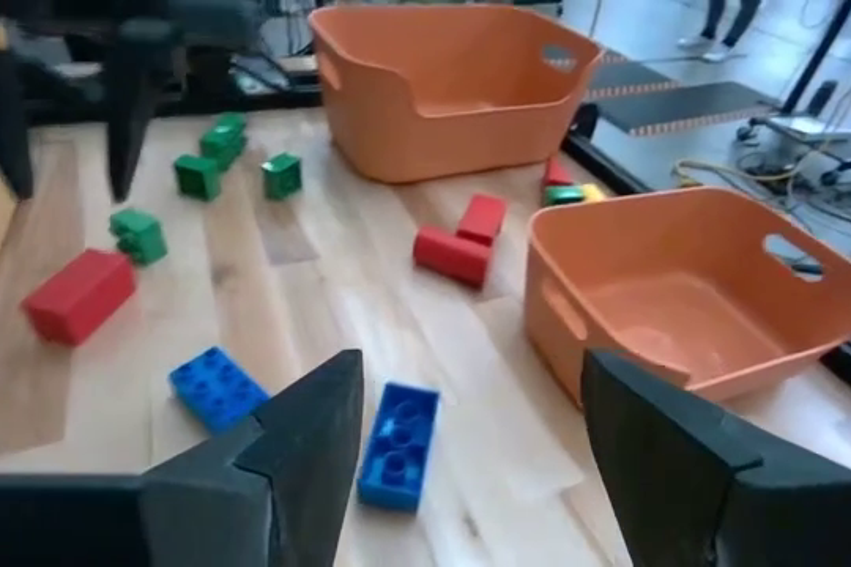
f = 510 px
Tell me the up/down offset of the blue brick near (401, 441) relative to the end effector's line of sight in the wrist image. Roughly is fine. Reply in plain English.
You need 117 millimeters down.
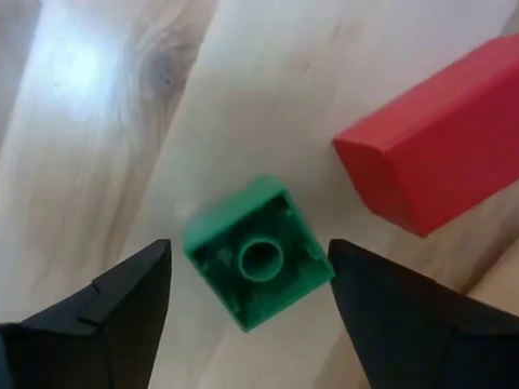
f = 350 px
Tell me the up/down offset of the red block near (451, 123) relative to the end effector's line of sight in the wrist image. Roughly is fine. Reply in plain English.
You need 43 millimeters up.
